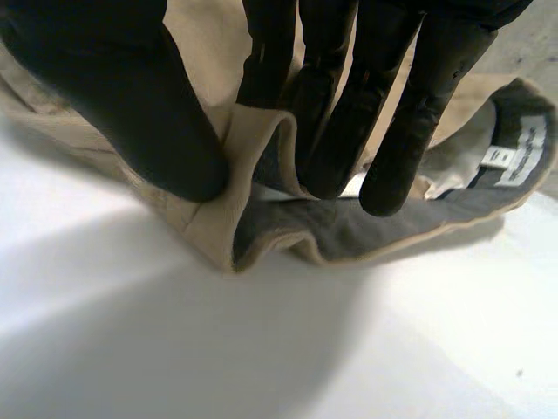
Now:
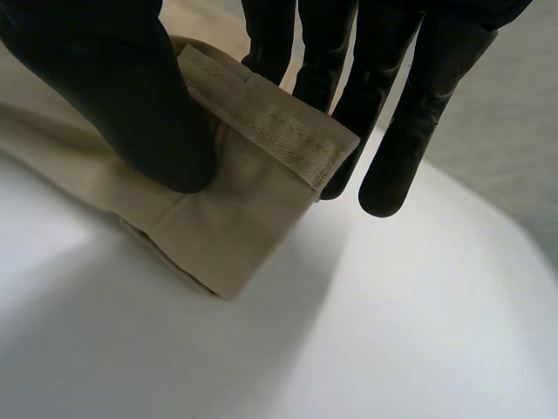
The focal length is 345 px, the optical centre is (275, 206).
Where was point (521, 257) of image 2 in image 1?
out of view
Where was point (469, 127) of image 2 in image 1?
out of view
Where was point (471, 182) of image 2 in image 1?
out of view
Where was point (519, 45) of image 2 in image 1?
out of view
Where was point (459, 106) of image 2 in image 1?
out of view
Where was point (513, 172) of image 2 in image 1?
out of view
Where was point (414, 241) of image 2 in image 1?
out of view
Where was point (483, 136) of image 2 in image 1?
out of view
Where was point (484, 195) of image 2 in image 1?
out of view
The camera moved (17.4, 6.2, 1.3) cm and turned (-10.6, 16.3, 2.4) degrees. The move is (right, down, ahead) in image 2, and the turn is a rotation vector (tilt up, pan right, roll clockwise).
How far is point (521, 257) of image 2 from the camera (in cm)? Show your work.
Same point in image 1: out of view, so can't triangulate
Estimated depth ≈ 50.0 cm
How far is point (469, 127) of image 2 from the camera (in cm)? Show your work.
Same point in image 1: out of view, so can't triangulate
Estimated depth ≈ 54.6 cm
